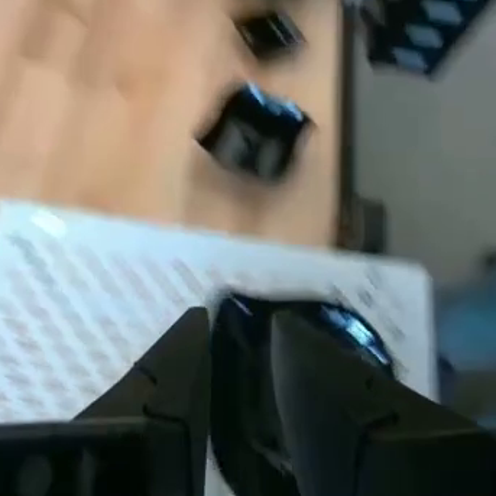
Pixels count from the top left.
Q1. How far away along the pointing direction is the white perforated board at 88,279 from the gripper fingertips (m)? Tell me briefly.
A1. 0.113 meters more.

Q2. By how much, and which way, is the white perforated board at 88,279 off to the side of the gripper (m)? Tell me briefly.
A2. About 0.067 meters to the left.

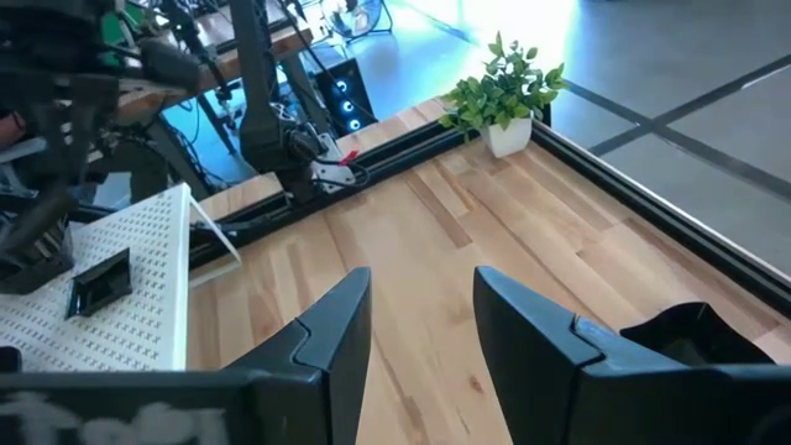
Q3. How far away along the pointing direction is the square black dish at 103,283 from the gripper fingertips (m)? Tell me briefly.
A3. 0.248 meters more.

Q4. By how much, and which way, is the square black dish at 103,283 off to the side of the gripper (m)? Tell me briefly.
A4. About 0.297 meters to the left.

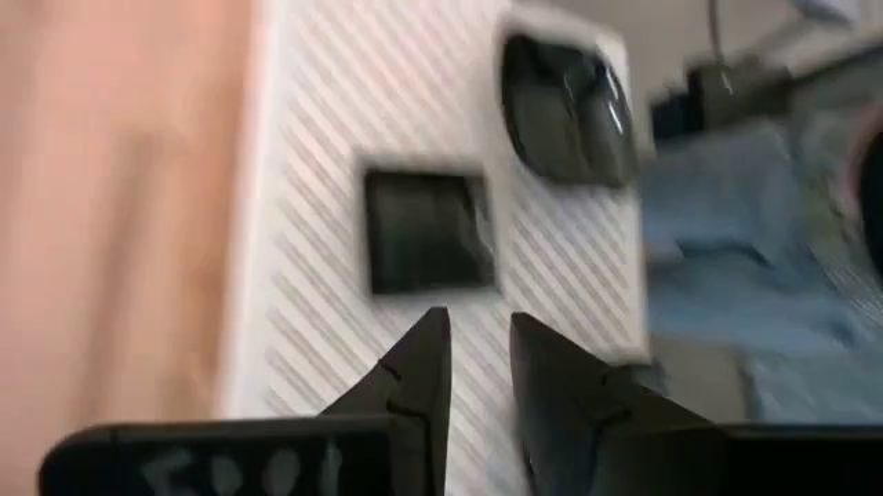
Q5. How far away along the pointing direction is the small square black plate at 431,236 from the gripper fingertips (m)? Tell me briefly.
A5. 0.107 meters more.

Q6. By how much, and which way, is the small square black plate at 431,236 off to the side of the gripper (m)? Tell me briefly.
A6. About 0.017 meters to the left.

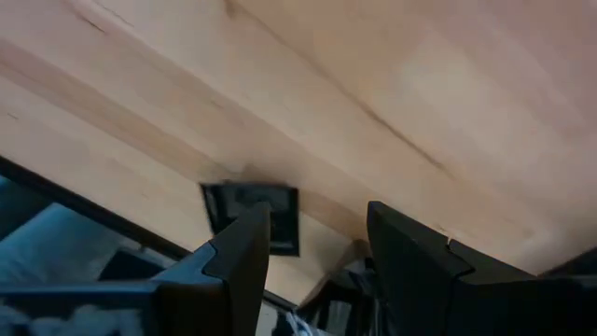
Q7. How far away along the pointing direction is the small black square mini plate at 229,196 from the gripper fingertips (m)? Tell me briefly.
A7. 0.088 meters more.

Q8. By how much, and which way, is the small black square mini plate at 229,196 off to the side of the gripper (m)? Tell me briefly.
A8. About 0.056 meters to the left.

